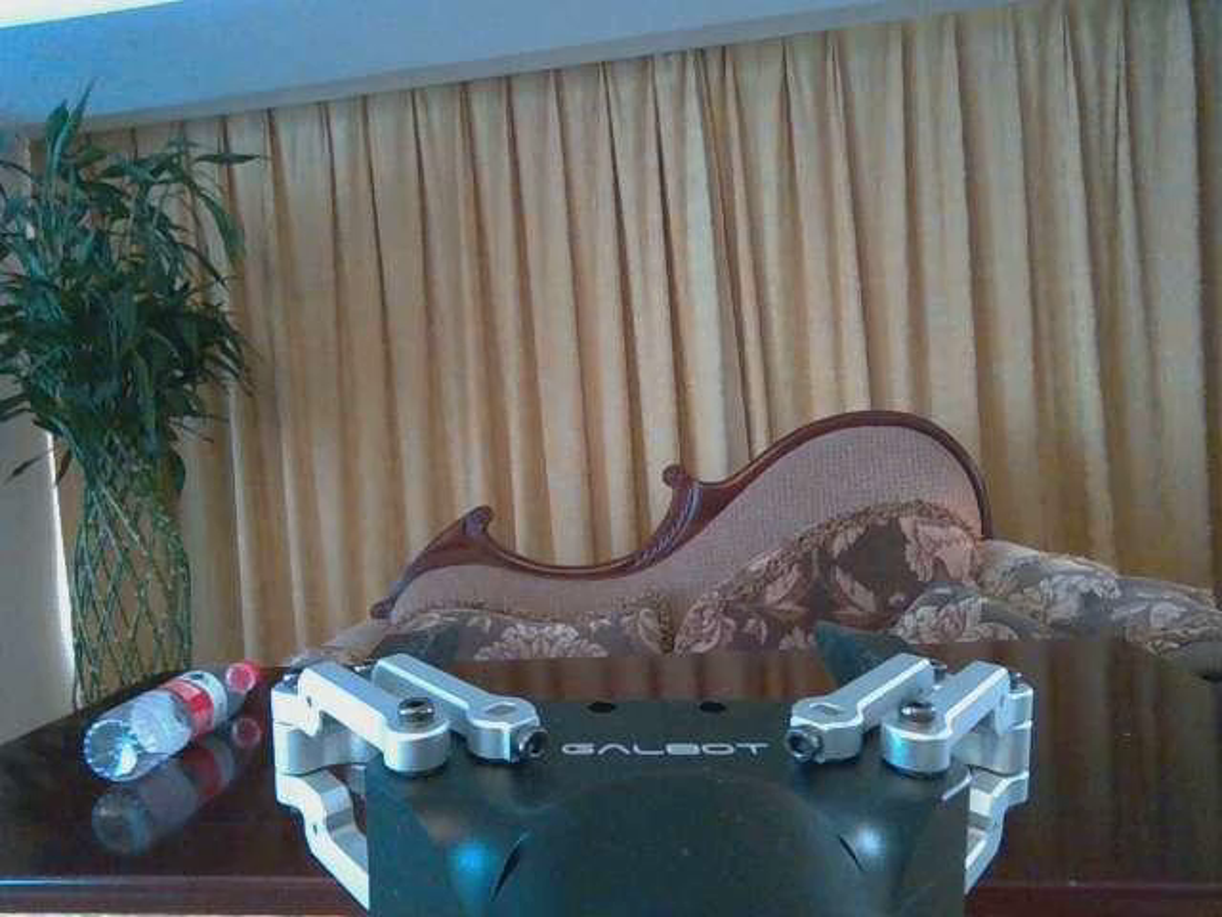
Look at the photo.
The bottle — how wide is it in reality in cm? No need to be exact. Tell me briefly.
About 6 cm across.
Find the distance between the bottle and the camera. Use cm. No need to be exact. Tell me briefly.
The depth is 69 cm.
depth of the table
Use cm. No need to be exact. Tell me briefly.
That's 56 cm.
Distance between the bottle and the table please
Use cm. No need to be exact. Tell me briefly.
80 cm
